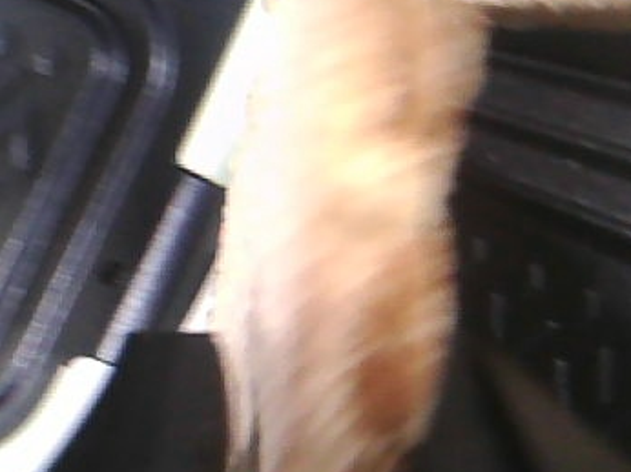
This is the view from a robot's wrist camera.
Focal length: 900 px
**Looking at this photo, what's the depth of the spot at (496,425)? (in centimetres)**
9.9 cm

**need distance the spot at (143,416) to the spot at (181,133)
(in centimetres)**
12.9 cm

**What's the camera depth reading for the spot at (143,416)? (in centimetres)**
9.9 cm

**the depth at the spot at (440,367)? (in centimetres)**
10.5 cm

